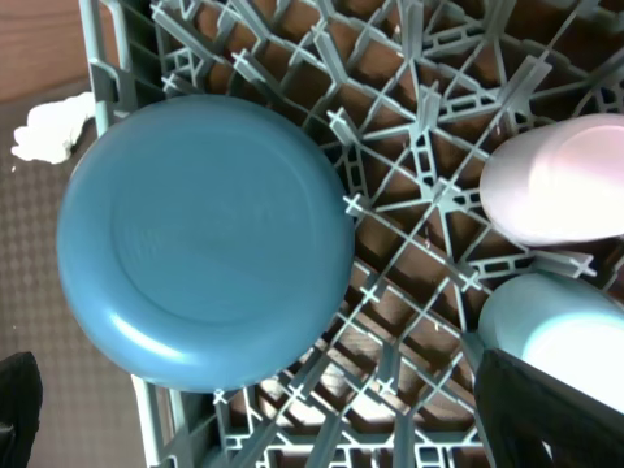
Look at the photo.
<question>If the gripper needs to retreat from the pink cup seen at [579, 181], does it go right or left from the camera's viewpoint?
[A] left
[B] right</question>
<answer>[A]</answer>
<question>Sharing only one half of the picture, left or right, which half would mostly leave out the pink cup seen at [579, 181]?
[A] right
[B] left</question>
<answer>[B]</answer>
